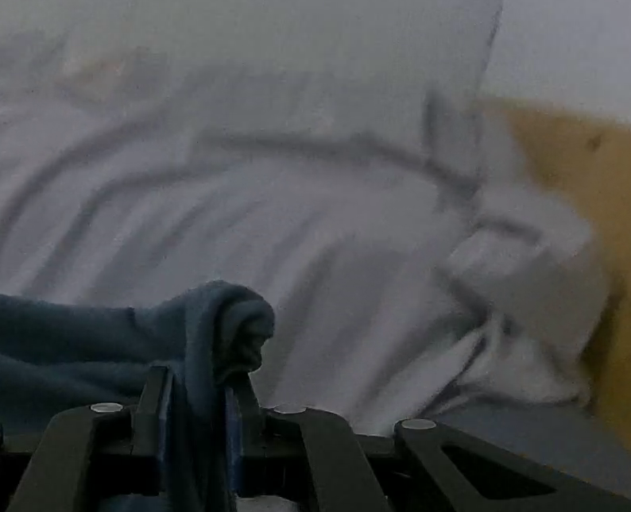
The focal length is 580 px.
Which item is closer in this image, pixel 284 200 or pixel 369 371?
pixel 369 371

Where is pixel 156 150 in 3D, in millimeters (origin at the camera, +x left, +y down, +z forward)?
(169, -114, 616)

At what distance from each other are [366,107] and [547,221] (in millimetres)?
351

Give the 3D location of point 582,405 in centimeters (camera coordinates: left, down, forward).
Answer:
(-26.4, 14.2, 52.4)

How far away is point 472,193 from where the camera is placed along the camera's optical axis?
2.455ft

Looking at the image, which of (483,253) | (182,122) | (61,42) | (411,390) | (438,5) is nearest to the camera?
(411,390)

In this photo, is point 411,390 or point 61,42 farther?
point 61,42

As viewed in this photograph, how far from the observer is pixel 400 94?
868 mm

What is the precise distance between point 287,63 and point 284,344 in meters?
0.71

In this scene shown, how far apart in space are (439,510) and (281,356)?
1.341ft

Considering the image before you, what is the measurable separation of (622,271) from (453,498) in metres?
0.64

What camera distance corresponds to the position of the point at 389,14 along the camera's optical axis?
106.2cm

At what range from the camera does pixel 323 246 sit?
1.701 feet

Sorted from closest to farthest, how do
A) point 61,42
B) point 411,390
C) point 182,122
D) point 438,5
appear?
1. point 411,390
2. point 182,122
3. point 61,42
4. point 438,5

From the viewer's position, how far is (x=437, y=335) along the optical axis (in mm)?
495

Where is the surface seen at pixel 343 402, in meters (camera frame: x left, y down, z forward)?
(-0.025, 0.116, 0.464)

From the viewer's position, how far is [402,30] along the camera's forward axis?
42.38 inches

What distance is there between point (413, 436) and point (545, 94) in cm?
95.8

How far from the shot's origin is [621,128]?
659 millimetres

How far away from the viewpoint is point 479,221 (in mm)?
583

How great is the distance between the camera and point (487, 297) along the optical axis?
1.686 feet

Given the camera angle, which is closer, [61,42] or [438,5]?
[61,42]

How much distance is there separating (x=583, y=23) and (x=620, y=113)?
0.20 metres
